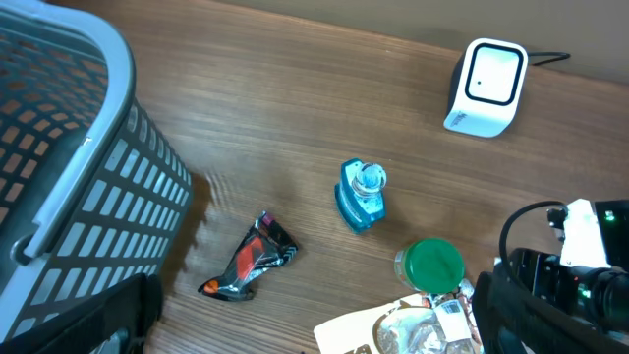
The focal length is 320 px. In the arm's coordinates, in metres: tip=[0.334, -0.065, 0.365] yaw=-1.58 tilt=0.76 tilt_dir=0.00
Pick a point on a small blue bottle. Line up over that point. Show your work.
Small blue bottle: at (359, 196)
Going straight down, the gripper lands at: (314, 281)
Gap right in the picture ≈ 0.046 m
Gap up in the picture ≈ 0.087 m
Picture right, in the arm's axes = (cos(yaw), sin(yaw)) = (cos(-1.58), sin(-1.58)) = (-0.009, -1.000)
Picture up, in the arm's axes = (-sin(yaw), cos(yaw)) = (1.000, -0.009)
Move = gap right · picture right + gap up · picture up = 0.046 · (-0.009, -1.000) + 0.087 · (1.000, -0.009) = (0.087, -0.047) m
Target = tip + move = (0.334, -0.065) + (0.087, -0.047) = (0.421, -0.112) m
Length of the move = √(0.087² + (-0.047)²) = 0.099 m
Lined up before moving (within 0.02 m)? 0.099 ≥ 0.02, so no
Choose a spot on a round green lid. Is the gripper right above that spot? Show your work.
Round green lid: at (433, 264)
Going straight down, the gripper lands at: (314, 281)
Gap right in the picture ≈ 0.143 m
Gap up in the picture ≈ 0.020 m
Picture right, in the arm's axes = (cos(yaw), sin(yaw)) = (cos(-1.58), sin(-1.58)) = (-0.009, -1.000)
Picture up, in the arm's axes = (-sin(yaw), cos(yaw)) = (1.000, -0.009)
Move = gap right · picture right + gap up · picture up = 0.143 · (-0.009, -1.000) + 0.020 · (1.000, -0.009) = (0.019, -0.143) m
Target = tip + move = (0.334, -0.065) + (0.019, -0.143) = (0.353, -0.208) m
Length of the move = √(0.019² + (-0.143)²) = 0.144 m
Lined up (within 0.02 m)? 0.144 ≥ 0.02, so no
